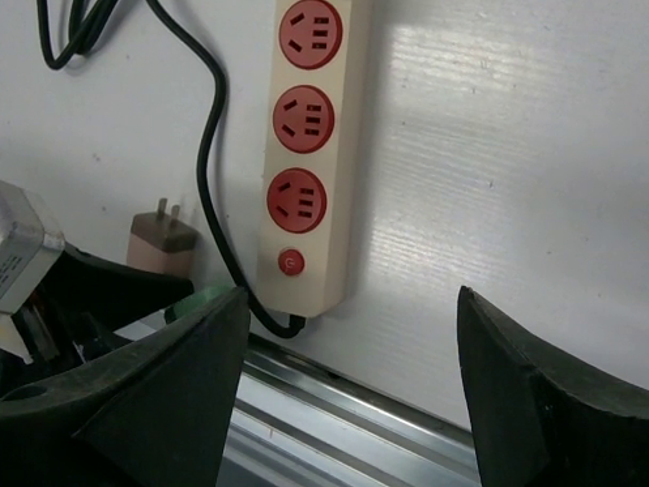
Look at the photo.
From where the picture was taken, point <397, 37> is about 28 centimetres away.
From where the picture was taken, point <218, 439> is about 12 centimetres away.
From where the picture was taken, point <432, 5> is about 27 centimetres away.
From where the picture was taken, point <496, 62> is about 25 centimetres away.
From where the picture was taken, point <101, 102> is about 41 centimetres away.
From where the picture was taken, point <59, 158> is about 44 centimetres away.
